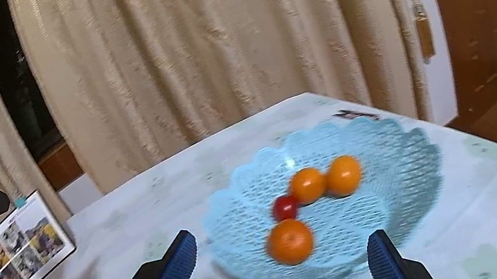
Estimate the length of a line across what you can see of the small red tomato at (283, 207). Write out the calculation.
Physical span ≈ 2.8 cm
Edges: (272, 210), (299, 204)
Span in the image = √((299 − 272)² + (210 − 204)²) = 28 px
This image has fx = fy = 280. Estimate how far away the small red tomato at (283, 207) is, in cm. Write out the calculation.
Depth = focal length × physical span / span in the image = 280 × 2.8 / 28 = 28.0 cm
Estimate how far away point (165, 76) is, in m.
0.644
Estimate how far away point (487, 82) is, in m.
1.454
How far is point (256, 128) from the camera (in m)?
0.560
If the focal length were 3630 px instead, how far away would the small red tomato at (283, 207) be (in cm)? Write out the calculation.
Depth = focal length × physical span / span in the image = 3630 × 2.8 / 28 = 363.0 cm
